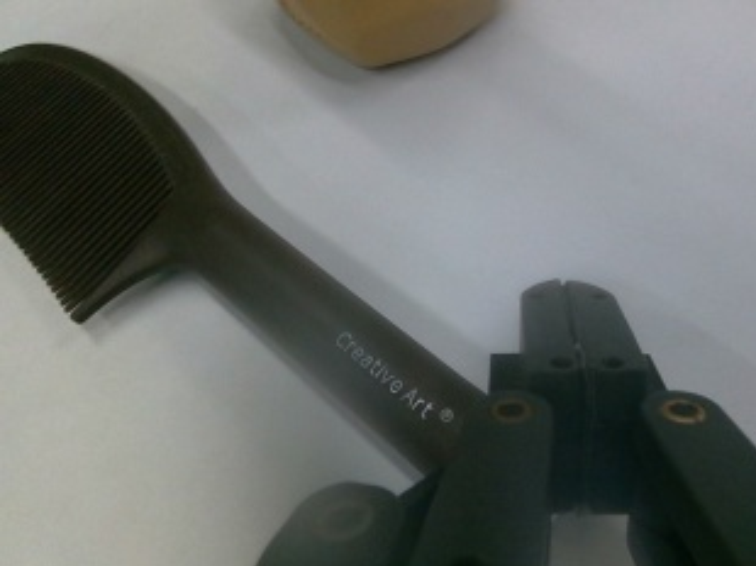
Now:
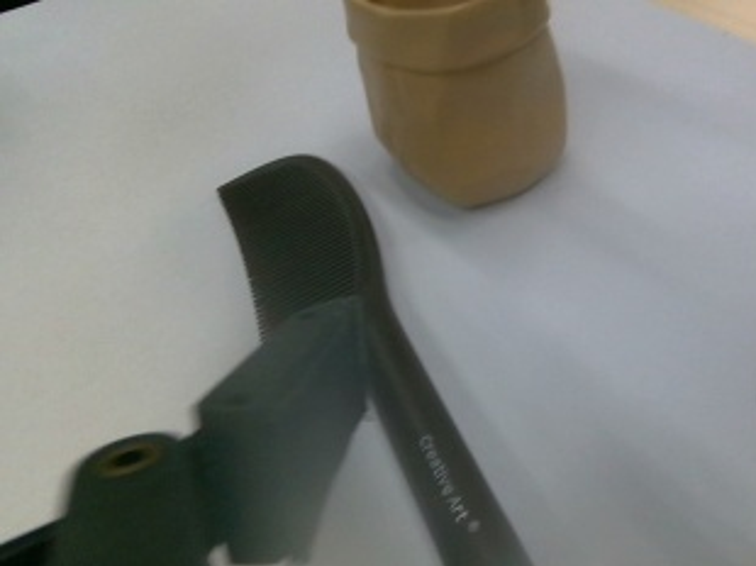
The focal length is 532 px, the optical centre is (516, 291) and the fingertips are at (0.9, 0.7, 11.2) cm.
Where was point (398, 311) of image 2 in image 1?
[250, 207]
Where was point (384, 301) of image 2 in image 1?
[225, 200]
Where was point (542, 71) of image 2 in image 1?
out of view
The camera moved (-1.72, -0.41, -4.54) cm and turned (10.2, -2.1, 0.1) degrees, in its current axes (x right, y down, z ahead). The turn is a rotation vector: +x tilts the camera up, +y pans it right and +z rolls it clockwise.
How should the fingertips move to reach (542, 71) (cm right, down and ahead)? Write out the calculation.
Match in image 1: out of view, so can't triangulate
Estimated depth ≈ 18.7 cm
Right of the camera = (x − centre x) × depth ÷ focal length = (542 − 516) × 18.7 ÷ 532 = 0.9 cm
Down from the camera = (y − centre y) × depth ÷ focal length = (71 − 291) × 18.7 ÷ 532 = -7.7 cm
From the fingertips = (right, down, depth) − fingertips = (0.9, -7.7, 18.7) − (0.9, 0.7, 11.2) = (0.0, -8.4, 7.5) cm
Between the fingers? no
